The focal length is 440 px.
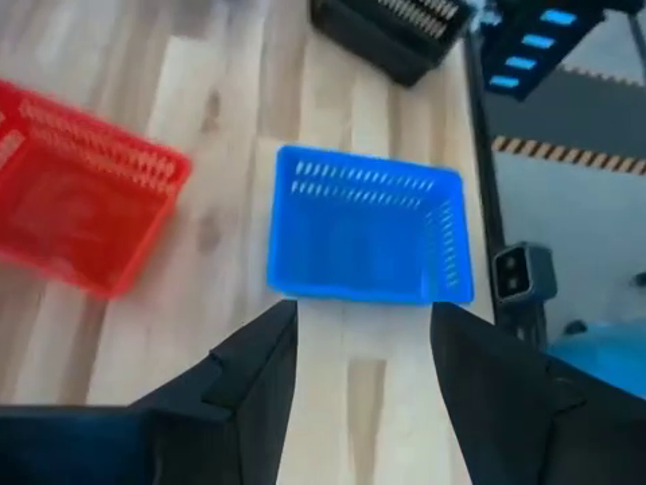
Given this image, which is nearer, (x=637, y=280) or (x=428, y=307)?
(x=428, y=307)

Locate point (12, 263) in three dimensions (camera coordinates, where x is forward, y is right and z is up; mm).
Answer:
(323, -228, -15)

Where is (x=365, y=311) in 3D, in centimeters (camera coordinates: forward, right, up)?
(36.6, 3.6, -5.8)

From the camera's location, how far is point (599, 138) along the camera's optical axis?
178.7 cm

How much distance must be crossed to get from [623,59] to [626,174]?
0.699 metres

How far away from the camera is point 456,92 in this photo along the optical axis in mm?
488

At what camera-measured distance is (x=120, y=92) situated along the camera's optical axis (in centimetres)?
39.7

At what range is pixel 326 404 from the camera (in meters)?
0.331

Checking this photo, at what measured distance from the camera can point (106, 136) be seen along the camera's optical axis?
12.66 inches

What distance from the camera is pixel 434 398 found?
35.1cm

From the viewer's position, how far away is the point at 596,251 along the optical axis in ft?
5.098

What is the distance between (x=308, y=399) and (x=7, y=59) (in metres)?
0.389

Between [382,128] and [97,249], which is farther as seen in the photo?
[382,128]

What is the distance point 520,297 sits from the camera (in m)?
0.358

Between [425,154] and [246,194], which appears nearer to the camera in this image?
[246,194]

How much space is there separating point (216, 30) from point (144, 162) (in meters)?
0.200

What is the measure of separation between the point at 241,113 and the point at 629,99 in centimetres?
218.4
